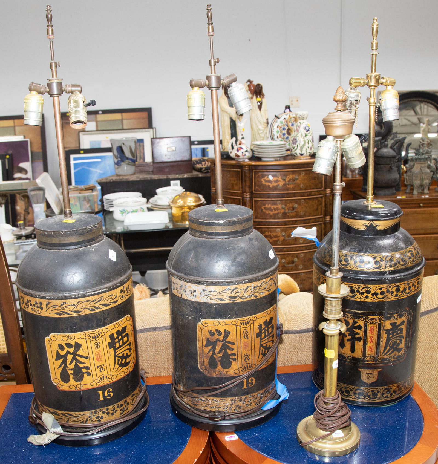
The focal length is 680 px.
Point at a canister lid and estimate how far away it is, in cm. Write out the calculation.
Pixel: (69, 231)
Opposite edges: (36, 235), (101, 228)
Size in pixels = √((101 - 36)² + (235 - 228)²) = 65 px
Real size ≈ 12.7 cm
Depth = focal length · real size / size in pixels = 680 · 12.7 / 65 = 132.9 cm
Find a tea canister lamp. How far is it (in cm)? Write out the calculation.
Pixel: (77, 311)
Opposite edges: (48, 5), (94, 444)
Size in pixels = √((94 - 48)² + (444 - 5)²) = 441 px
Real size ≈ 85.2 cm
Depth = focal length · real size / size in pixels = 680 · 85.2 / 441 = 131.4 cm
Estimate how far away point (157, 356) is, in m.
1.714
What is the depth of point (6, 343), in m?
1.584
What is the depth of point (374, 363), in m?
1.379
